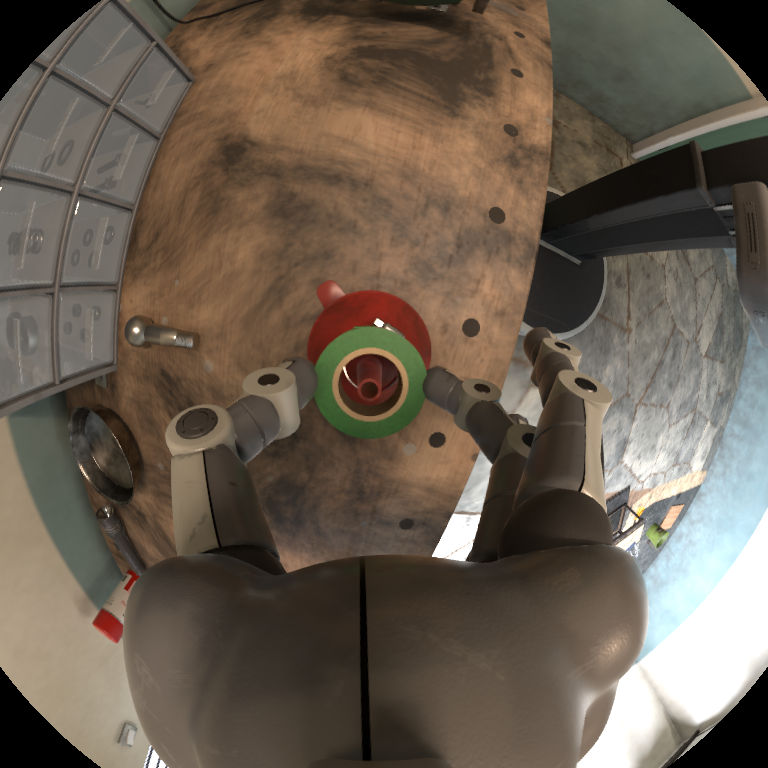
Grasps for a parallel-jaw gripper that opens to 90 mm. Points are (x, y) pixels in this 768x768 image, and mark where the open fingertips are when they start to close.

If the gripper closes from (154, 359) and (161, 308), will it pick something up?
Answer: Yes

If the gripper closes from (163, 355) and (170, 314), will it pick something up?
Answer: Yes

